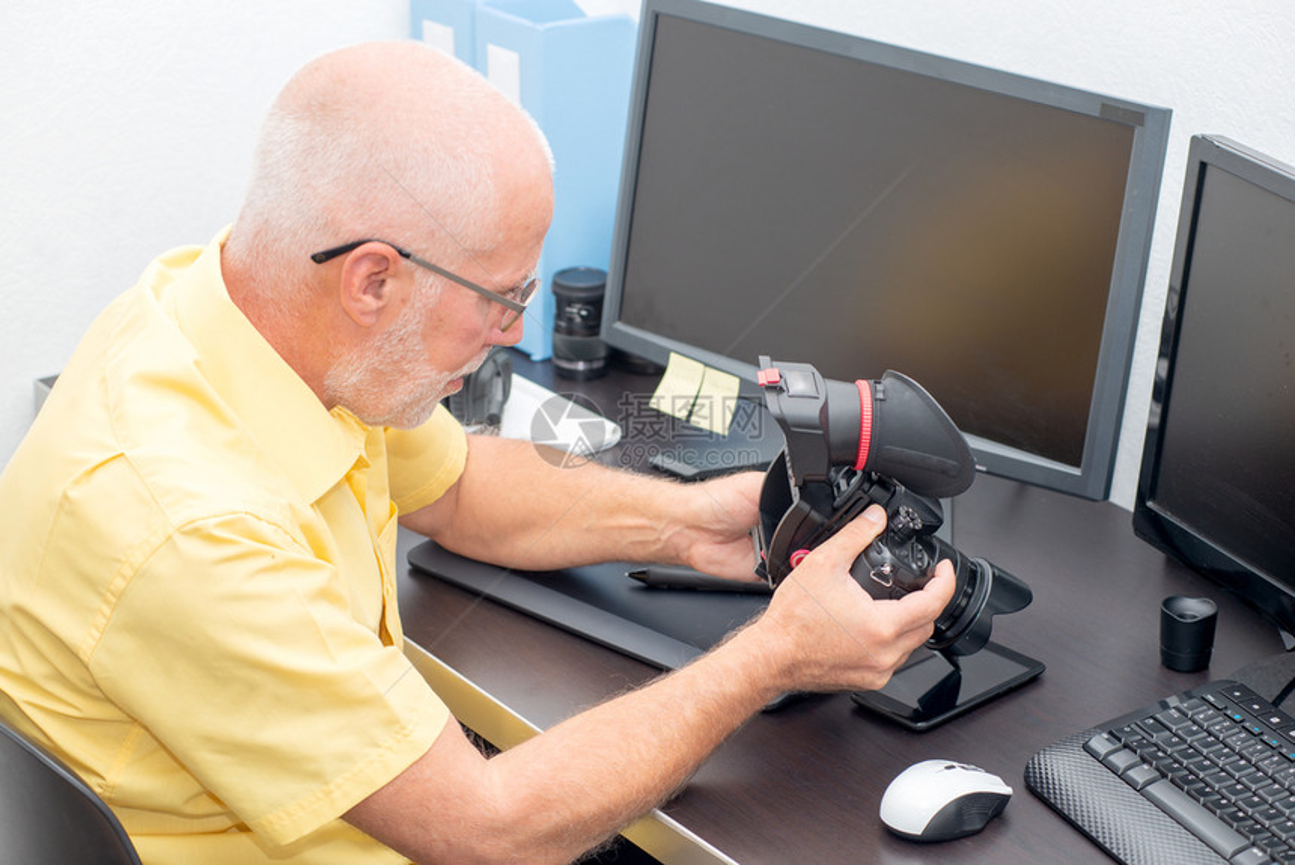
<question>Find out if the eyeglasses seen at (500, 299) is farther than 8 feet from the camera</question>
<answer>No.</answer>
<question>how far is the white computer mouse seen at (941, 800) from the black dslr camera seen at (880, 472) in real life
[feet]</question>
<answer>I'd say 0.7 feet.</answer>
<question>From where this photo was taken, how far away is the black dslr camera seen at (880, 472)? [feet]</question>
<answer>The camera is 4.5 feet from the black dslr camera seen at (880, 472).</answer>
<question>Is it the surface at (994, 278) or the white computer mouse seen at (941, 800) that's farther from the camera?</question>
<answer>The surface at (994, 278) sits farther back.</answer>
<question>Let me know the depth of the surface at (844, 612). [feet]</question>
<answer>I'd say 4.5 feet.</answer>
